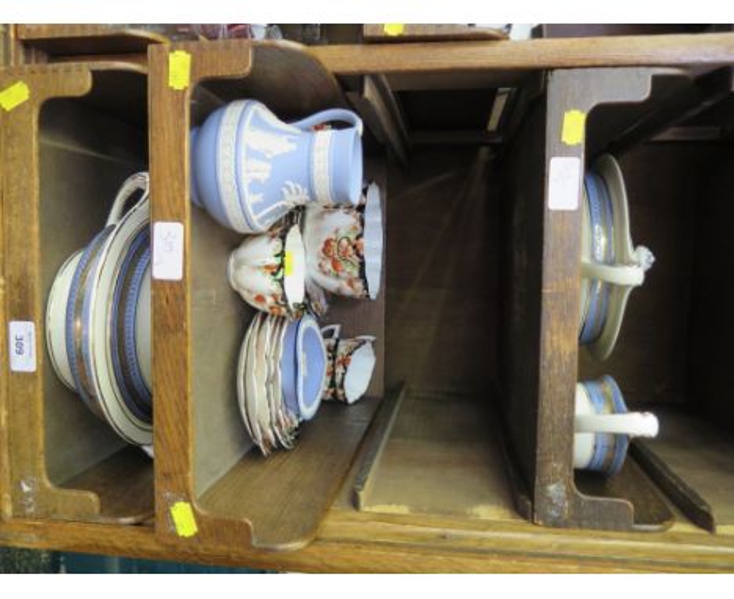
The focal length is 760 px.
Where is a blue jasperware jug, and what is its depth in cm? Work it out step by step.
Location: (273, 163)
Edges: (192, 171), (361, 156)
Size in the image = sqrt((361 - 192)^2 + (171 - 156)^2) = 170 px
True size: about 14.8 cm
Distance from the camera = focal length * true size / size in the image = 760 * 14.8 / 170 = 66.2 cm
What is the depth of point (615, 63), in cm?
61.6
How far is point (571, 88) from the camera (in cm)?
62.1
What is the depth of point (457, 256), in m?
1.05
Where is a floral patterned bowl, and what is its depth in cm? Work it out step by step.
Location: (345, 246)
Edges: (344, 295), (372, 184)
Size in the image = sqrt((372 - 344)^2 + (295 - 184)^2) = 114 px
True size: about 12.9 cm
Distance from the camera = focal length * true size / size in the image = 760 * 12.9 / 114 = 86.0 cm
